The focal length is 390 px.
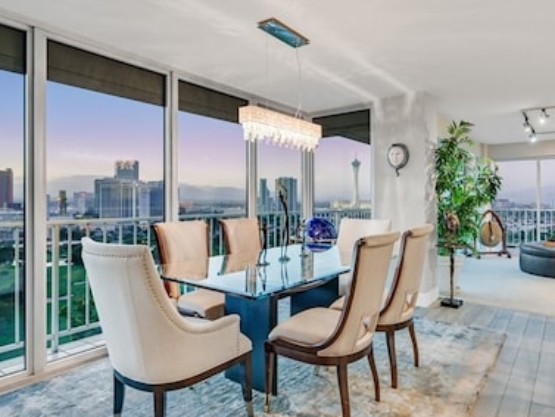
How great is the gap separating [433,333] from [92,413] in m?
2.68

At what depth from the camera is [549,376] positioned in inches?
101

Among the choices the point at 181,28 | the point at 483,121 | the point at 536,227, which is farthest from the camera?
the point at 536,227

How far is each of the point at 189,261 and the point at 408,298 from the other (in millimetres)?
1686

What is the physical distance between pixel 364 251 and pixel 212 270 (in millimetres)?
1201

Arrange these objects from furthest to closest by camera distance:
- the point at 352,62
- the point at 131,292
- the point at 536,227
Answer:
1. the point at 536,227
2. the point at 352,62
3. the point at 131,292

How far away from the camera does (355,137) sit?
17.2 ft

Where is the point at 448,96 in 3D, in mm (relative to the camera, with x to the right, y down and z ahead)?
(2024, -1321, 4384)

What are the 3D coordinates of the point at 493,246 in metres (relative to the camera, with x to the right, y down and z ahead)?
(4.46, 0.78, 7.64)

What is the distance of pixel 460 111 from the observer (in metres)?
5.15

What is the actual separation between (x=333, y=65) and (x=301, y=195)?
88.0 inches

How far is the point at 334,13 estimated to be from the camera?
248cm

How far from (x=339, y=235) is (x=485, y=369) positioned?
1.68 m

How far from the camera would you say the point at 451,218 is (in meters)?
4.37

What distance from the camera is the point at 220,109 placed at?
4266 millimetres

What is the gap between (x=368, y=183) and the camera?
5.00 m

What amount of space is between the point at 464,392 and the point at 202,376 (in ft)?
5.38

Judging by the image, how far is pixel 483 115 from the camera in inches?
212

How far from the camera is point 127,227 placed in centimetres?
376

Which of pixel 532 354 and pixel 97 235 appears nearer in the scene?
pixel 532 354

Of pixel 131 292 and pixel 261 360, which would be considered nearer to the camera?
pixel 131 292

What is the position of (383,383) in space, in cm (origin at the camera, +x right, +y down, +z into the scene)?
(71, 116, 255)

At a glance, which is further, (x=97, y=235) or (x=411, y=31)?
(x=97, y=235)
